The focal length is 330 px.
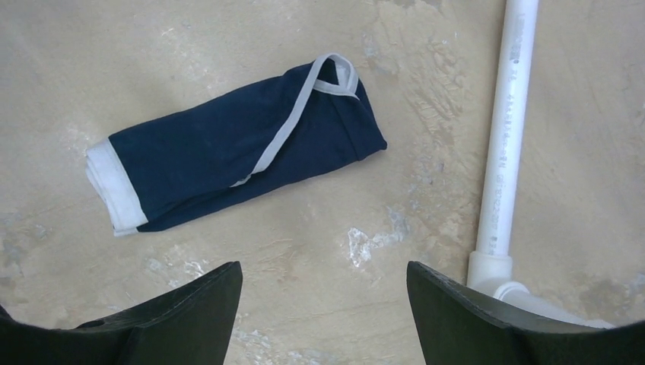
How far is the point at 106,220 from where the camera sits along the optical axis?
0.259 metres

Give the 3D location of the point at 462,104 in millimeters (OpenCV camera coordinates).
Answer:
(122, -75, 299)

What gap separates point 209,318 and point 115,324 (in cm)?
3.6

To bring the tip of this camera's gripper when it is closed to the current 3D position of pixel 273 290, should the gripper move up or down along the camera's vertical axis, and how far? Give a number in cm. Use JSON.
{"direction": "down", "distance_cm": 5.0}

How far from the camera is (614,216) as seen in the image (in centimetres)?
31.9

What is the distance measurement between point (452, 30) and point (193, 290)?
307mm

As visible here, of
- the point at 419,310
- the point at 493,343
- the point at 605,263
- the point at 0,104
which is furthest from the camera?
the point at 605,263

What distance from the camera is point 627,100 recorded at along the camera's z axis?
0.325 metres

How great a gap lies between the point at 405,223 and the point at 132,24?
28.0 cm

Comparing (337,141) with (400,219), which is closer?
(337,141)

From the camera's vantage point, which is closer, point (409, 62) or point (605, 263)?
point (409, 62)

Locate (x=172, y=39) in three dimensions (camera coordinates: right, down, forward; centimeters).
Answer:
(-12.7, -12.0, 26.7)

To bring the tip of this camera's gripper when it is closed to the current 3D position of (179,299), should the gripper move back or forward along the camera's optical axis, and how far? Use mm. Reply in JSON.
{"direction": "back", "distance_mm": 54}

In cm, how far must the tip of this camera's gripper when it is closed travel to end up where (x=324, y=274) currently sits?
14.0

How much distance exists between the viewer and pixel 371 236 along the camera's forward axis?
0.287m

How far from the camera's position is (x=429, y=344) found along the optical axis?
0.116 m

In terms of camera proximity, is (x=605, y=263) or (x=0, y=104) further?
(x=605, y=263)

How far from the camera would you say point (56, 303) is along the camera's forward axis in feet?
0.831

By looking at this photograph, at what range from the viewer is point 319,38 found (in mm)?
283

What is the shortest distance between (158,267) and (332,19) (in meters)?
0.253

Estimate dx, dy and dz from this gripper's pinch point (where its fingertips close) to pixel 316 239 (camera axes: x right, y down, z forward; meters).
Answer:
(-0.008, 0.009, 0.134)

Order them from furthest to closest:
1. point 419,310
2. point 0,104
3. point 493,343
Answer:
point 0,104, point 419,310, point 493,343

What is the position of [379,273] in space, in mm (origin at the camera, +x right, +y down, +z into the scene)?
(44, 75, 287)

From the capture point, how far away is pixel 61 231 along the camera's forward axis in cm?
25.4

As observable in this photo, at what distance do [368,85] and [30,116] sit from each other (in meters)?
0.270

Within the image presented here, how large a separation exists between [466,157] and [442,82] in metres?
0.072

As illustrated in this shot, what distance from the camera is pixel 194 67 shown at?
0.882ft
